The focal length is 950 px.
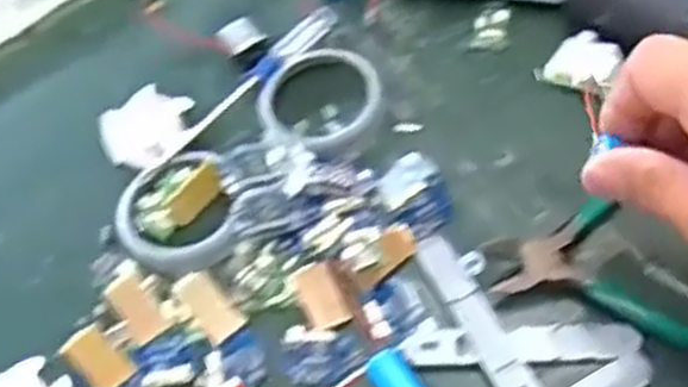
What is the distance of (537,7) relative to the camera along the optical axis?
18.58 inches

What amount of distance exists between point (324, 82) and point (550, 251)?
0.480 ft

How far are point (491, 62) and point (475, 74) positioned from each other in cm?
1.1

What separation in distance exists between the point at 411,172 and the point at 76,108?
165 millimetres

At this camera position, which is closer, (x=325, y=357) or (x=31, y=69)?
(x=325, y=357)

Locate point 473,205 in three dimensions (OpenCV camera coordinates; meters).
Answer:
(0.058, 0.005, 0.423)

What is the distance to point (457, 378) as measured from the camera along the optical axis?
0.38 metres

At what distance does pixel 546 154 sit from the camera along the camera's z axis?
1.406ft

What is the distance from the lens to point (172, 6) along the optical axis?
0.50 m

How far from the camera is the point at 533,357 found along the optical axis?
379 millimetres

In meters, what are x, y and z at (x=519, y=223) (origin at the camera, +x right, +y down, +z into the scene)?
(0.078, 0.013, 0.413)

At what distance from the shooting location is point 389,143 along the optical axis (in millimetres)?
446

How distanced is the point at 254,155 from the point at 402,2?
4.73 inches

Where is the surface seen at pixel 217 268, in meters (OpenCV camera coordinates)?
(-0.053, 0.033, 0.426)

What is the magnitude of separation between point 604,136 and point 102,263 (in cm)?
22.6

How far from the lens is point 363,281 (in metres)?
0.41

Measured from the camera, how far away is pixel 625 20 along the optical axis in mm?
438

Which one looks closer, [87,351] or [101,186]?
[87,351]

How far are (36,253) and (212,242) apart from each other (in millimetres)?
79

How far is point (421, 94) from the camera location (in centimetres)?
45.7
